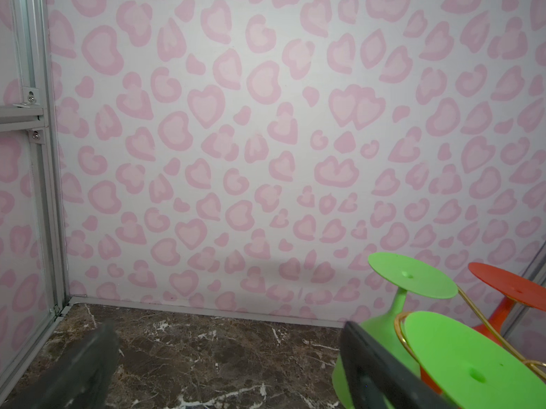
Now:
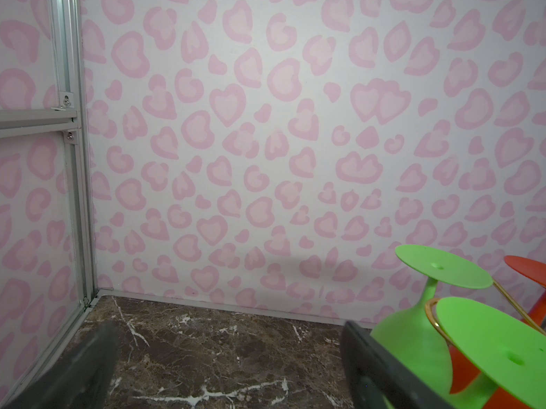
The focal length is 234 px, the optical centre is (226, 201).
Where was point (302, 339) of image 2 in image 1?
[281, 341]
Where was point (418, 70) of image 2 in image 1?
[392, 78]
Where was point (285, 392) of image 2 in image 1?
[263, 397]
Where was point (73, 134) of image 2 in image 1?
[40, 133]
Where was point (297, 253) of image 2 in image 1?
[277, 256]
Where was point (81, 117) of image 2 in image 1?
[48, 115]
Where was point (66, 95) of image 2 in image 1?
[31, 91]
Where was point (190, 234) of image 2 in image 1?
[169, 238]
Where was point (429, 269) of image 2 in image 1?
[399, 278]
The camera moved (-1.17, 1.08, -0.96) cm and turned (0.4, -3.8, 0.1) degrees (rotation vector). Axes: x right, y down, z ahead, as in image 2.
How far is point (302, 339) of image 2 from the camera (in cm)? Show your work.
In image 1: (281, 341)
Lens distortion: small, but non-square pixels can throw off triangulation
Depth by eye ~ 53.9 cm
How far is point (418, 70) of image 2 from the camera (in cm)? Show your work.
In image 1: (392, 78)
Lens distortion: small, but non-square pixels can throw off triangulation
Depth by eye ~ 45.3 cm
